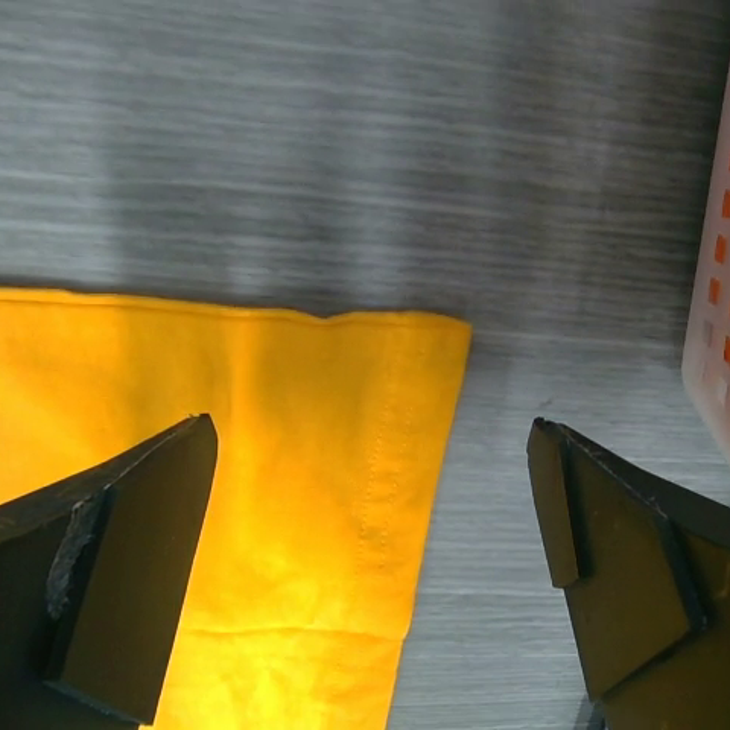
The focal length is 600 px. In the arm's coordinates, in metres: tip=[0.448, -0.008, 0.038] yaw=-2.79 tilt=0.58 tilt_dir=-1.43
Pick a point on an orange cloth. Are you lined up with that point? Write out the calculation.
Orange cloth: pixel (25, 387)
Where the gripper would land: (364, 405)
Offset right in the picture ≈ -0.090 m
Offset up in the picture ≈ 0.008 m
Picture right, in the arm's axes = (cos(yaw), sin(yaw)) = (cos(-2.79), sin(-2.79)) = (-0.939, -0.344)
Picture up, in the arm's axes = (-sin(yaw), cos(yaw)) = (0.344, -0.939)
Move = offset right · picture right + offset up · picture up = -0.090 · (-0.939, -0.344) + 0.008 · (0.344, -0.939) = (0.087, 0.023) m
Target = tip + move = (0.448, -0.008) + (0.087, 0.023) = (0.535, 0.015) m
Distance to move = √(0.087² + 0.023²) = 0.090 m
Lined up (within 0.02 m)? 0.090 ≥ 0.02, so no
